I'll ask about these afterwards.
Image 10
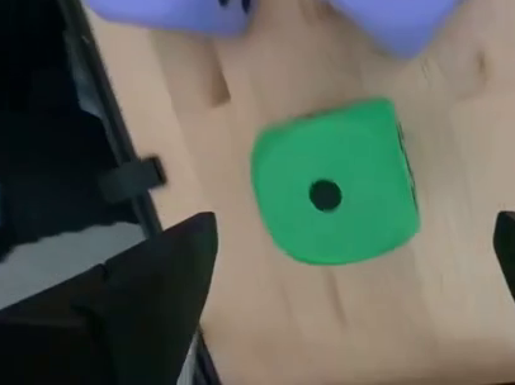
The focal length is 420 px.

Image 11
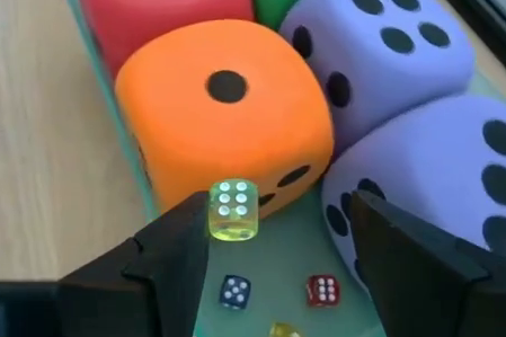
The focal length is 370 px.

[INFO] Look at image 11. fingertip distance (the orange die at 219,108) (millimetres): 54
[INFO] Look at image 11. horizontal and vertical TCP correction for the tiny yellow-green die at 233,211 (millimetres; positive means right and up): -14, -1
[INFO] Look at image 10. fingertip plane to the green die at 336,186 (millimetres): 92
